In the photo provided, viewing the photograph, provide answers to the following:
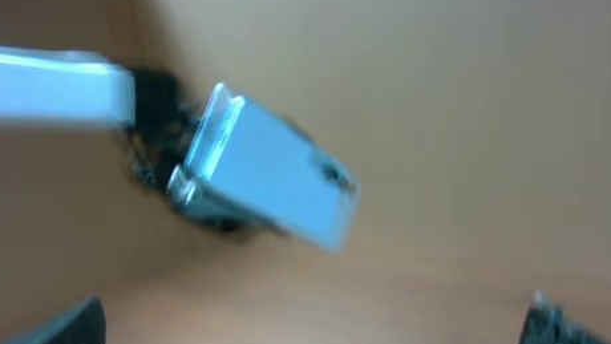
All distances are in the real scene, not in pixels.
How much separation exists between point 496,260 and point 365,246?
0.859 ft

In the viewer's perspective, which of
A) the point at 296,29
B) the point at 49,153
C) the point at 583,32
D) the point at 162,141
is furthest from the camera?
the point at 49,153

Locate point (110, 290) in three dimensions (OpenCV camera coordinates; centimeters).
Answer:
(-43.4, 26.4, 97.1)

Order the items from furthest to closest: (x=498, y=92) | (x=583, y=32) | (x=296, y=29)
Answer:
(x=296, y=29)
(x=498, y=92)
(x=583, y=32)

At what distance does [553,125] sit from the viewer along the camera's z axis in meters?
0.580

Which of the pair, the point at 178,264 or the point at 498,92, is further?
the point at 178,264

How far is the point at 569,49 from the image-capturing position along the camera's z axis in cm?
53.8

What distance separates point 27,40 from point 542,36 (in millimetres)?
895

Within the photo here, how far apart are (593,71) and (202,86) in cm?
81.9

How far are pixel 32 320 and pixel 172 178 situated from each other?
67.6 centimetres

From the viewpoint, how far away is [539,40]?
55.6 cm

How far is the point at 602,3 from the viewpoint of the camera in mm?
500

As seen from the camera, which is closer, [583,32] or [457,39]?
[583,32]

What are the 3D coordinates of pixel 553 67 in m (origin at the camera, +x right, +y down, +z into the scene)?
(0.328, -0.139, 0.557)

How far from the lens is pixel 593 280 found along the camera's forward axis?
0.595m

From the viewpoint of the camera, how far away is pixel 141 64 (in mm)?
1014

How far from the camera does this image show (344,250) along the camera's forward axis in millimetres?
901

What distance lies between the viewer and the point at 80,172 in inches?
36.07

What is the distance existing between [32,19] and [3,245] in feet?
1.436

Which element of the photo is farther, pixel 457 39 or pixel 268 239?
pixel 268 239

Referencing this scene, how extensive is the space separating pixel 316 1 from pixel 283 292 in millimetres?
526

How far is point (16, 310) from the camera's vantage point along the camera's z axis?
2.748 feet

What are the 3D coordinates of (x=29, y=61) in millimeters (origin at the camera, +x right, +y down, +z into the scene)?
(-224, -90, 352)
